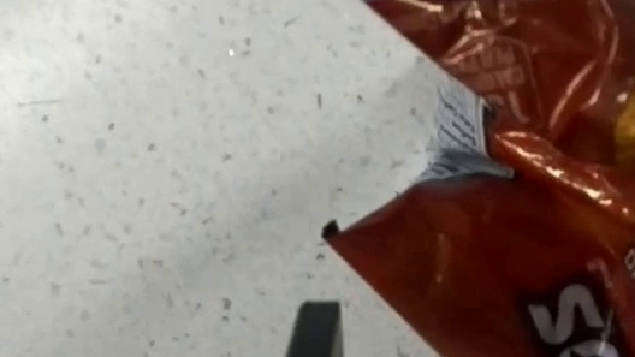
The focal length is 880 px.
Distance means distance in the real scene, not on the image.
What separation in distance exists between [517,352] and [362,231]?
0.04m

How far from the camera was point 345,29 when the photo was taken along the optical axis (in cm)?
23.4

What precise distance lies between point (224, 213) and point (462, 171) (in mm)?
74

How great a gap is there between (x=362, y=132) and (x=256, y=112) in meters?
0.03

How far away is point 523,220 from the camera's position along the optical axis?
0.19 m

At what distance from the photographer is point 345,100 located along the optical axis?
0.24 meters

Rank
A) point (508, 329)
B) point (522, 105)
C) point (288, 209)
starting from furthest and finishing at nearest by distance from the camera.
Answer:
point (288, 209) → point (508, 329) → point (522, 105)

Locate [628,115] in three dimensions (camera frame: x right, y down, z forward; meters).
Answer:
(0.052, -0.011, 0.144)

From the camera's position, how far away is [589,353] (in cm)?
18.0

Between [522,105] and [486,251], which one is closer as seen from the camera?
[522,105]

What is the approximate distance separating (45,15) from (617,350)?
0.564ft

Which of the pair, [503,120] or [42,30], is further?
[42,30]

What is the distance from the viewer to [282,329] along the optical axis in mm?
254

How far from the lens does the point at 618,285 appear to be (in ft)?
0.61

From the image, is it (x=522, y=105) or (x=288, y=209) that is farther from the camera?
(x=288, y=209)

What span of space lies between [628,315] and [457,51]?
7.1cm

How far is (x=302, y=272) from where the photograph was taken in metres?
0.25

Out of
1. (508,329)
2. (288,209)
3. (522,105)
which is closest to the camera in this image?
(522,105)

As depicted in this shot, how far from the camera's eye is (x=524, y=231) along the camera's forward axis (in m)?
0.19

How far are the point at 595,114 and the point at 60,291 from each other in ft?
0.57

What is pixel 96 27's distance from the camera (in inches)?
9.68

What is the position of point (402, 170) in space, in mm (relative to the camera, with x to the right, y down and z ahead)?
(23, -2, 239)

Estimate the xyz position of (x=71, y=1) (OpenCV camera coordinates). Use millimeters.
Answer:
(-65, -47, 246)
